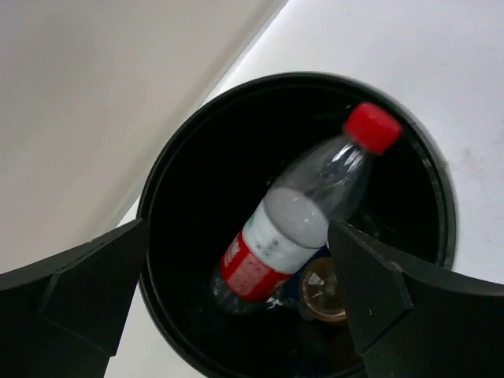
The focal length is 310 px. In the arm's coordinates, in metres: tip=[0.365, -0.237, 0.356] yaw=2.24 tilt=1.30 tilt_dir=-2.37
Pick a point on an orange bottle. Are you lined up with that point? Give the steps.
Orange bottle: at (323, 290)
Spot straight below the gripper: (299, 264)
Gap right in the image ≈ 0.006 m
Gap up in the image ≈ -0.015 m
Image right, in the arm's axes = (cos(yaw), sin(yaw)) = (cos(2.24), sin(2.24)) = (-0.620, 0.784)
Image up, in the arm's axes = (-sin(yaw), cos(yaw)) = (-0.784, -0.620)
Move = gap right × image right + gap up × image up = 0.006 × (-0.620, 0.784) + (-0.015) × (-0.784, -0.620) = (0.008, 0.014) m
Goal = tip + move = (0.365, -0.237) + (0.008, 0.014) = (0.373, -0.223) m
Distance to move = √(0.008² + 0.014²) = 0.016 m
Lined up (within 0.02 m)? 0.016 < 0.02, so yes
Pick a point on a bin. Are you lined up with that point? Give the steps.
Bin: at (169, 181)
Spot straight below the gripper: (299, 264)
Gap right in the image ≈ -0.109 m
Gap up in the image ≈ 0.078 m
Image right, in the arm's axes = (cos(yaw), sin(yaw)) = (cos(2.24), sin(2.24)) = (-0.620, 0.784)
Image up, in the arm's axes = (-sin(yaw), cos(yaw)) = (-0.784, -0.620)
Move = gap right × image right + gap up × image up = -0.109 × (-0.620, 0.784) + 0.078 × (-0.784, -0.620) = (0.006, -0.134) m
Goal = tip + move = (0.365, -0.237) + (0.006, -0.134) = (0.371, -0.371) m
Distance to move = √(0.006² + (-0.134)²) = 0.134 m
Lined up (within 0.02 m)? 0.134 ≥ 0.02, so no
